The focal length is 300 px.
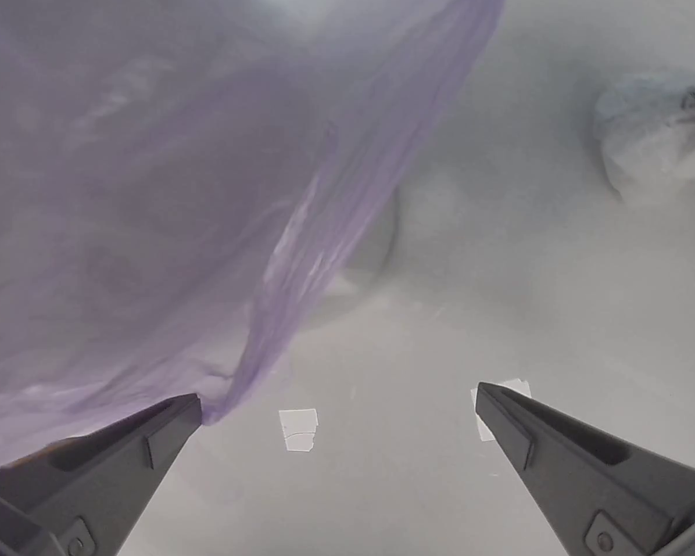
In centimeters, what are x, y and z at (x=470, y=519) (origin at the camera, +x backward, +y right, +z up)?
(-16.4, 8.1, -16.2)

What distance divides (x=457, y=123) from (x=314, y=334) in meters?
0.185

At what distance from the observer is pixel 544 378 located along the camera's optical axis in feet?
0.514

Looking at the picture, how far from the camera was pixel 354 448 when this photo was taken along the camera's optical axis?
204 mm

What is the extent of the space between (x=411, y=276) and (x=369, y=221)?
4.7 cm

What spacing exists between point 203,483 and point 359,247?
0.978 ft

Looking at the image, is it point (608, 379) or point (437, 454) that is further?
point (437, 454)

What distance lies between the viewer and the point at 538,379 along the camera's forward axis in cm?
15.8

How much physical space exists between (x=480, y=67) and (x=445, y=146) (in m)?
0.071

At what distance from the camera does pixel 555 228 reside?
160 mm

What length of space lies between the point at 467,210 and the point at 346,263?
88mm

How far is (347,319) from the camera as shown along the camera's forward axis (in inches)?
8.43

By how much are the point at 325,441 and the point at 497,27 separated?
347 mm

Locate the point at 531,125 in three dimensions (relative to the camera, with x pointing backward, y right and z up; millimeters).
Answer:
(-167, 124, 99)

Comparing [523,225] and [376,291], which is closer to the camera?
[523,225]

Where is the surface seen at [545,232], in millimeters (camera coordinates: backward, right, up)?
(-163, 120, 26)

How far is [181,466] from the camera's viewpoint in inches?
11.36

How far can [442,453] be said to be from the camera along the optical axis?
17.8 centimetres

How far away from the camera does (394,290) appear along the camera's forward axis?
202 millimetres

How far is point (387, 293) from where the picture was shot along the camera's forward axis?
0.670 ft

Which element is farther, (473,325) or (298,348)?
(298,348)
